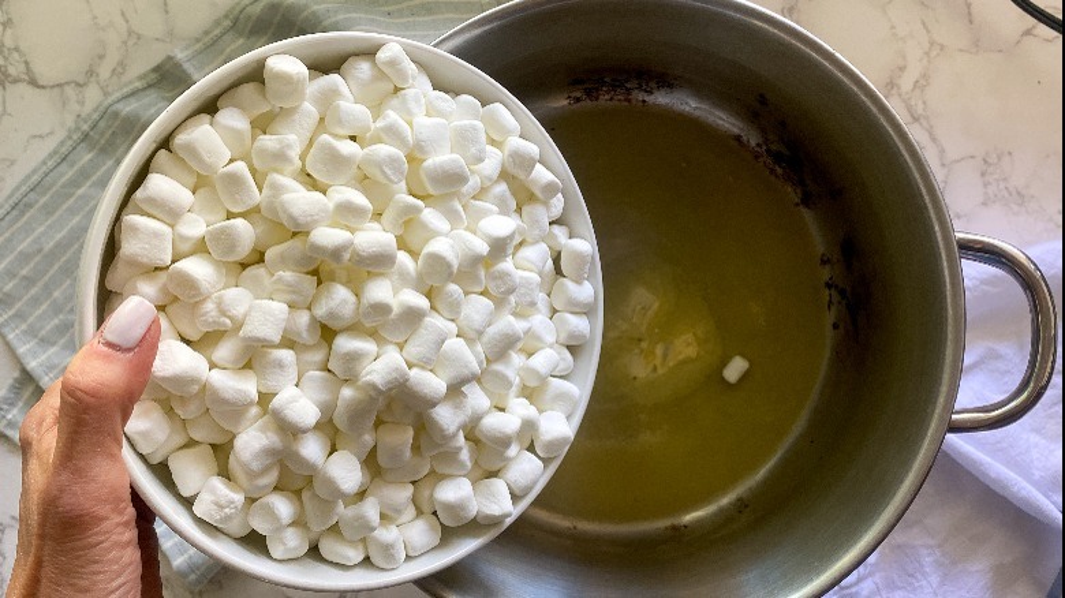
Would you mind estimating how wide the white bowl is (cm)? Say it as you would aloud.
eighteen centimetres
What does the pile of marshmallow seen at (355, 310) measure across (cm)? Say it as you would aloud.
sixteen centimetres
